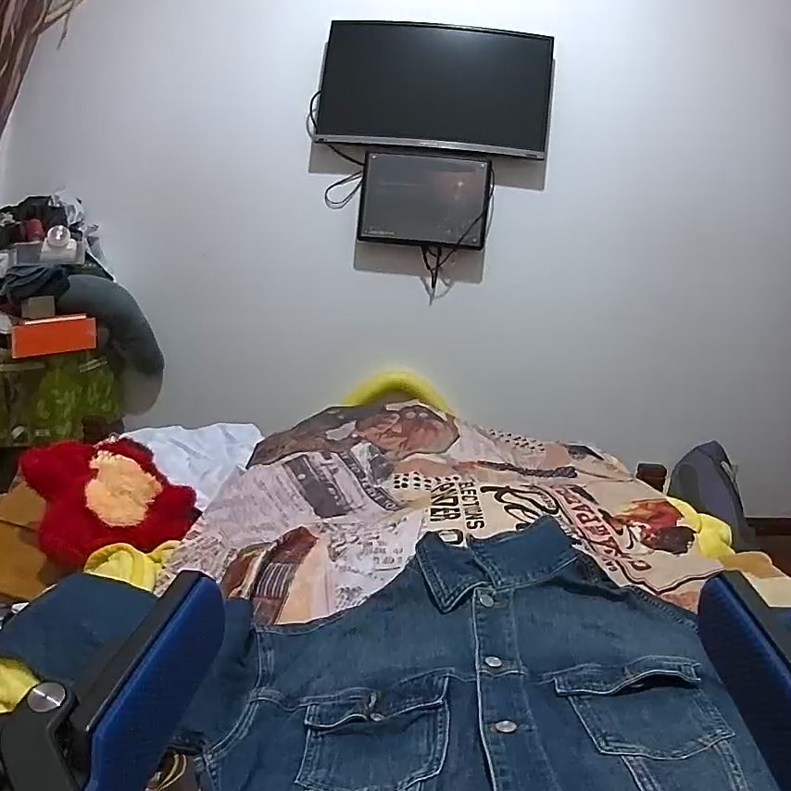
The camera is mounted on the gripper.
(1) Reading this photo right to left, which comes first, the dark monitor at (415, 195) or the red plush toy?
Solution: the dark monitor
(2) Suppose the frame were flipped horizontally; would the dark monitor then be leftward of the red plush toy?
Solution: yes
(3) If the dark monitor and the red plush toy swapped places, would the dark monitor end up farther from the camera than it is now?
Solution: no
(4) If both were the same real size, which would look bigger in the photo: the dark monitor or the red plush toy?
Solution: the red plush toy
